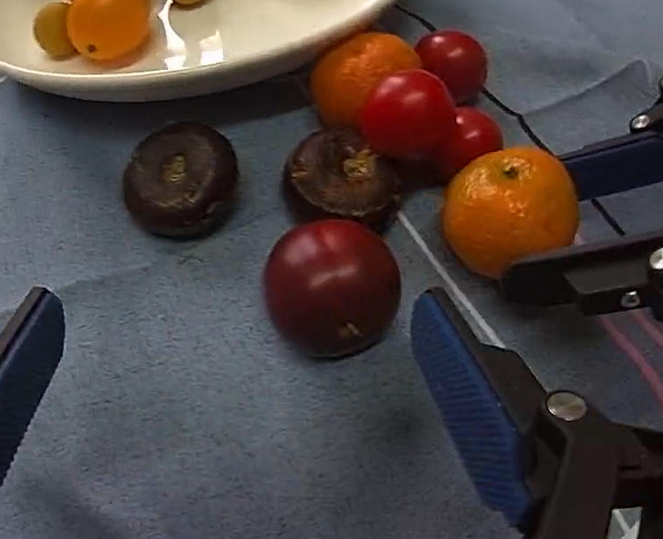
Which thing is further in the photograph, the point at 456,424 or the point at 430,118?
the point at 430,118

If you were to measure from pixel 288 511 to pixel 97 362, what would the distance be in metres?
0.07

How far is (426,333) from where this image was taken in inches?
4.55

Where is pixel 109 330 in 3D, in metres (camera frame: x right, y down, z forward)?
(-0.069, 0.021, 0.162)

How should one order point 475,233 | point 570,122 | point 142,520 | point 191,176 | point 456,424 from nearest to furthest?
point 456,424
point 142,520
point 475,233
point 191,176
point 570,122

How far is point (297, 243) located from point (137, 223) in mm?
69

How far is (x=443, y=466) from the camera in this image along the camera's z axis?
0.482 ft

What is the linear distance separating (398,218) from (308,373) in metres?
0.07

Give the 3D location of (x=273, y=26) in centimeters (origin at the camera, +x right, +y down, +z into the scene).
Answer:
(-2.5, -11.2, 23.2)

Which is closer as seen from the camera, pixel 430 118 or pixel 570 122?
pixel 430 118

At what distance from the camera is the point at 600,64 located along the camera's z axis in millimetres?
223

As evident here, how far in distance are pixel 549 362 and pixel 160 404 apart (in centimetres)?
11.9

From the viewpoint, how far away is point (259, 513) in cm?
13.8

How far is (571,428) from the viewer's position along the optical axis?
0.08 m

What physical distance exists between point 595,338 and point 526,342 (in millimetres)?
26

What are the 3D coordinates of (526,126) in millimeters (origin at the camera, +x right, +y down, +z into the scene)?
(84, -56, 214)

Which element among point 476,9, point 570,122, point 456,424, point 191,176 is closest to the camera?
point 456,424

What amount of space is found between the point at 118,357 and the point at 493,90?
0.610 feet

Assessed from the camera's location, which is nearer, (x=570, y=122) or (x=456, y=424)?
(x=456, y=424)

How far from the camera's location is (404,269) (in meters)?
0.18

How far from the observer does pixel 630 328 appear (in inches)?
6.62

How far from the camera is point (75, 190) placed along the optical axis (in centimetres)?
18.7

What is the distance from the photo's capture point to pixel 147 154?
17.8cm
